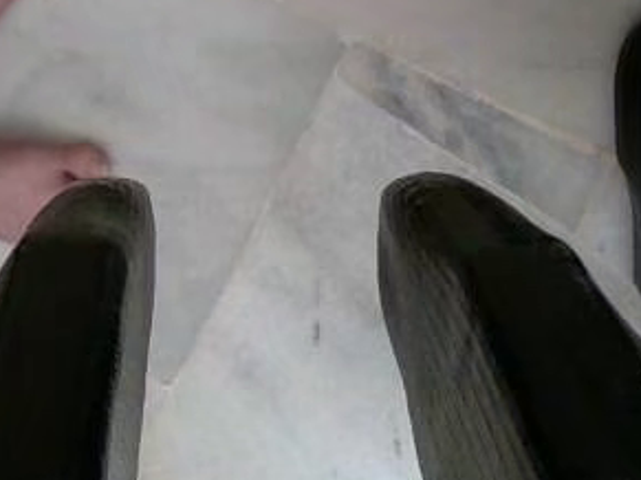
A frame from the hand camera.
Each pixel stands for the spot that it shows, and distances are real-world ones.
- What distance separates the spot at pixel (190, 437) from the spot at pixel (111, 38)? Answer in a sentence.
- The spot at pixel (190, 437) and the spot at pixel (111, 38) sit about 33.3 centimetres from each other.
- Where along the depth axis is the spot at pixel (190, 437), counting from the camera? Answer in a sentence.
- The spot at pixel (190, 437) lies at roughly 73.7 centimetres from the camera.
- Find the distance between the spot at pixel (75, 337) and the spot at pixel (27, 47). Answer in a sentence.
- Between the spot at pixel (75, 337) and the spot at pixel (27, 47), the distance is 69.4 centimetres.
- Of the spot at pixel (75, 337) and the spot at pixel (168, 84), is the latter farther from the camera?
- Yes
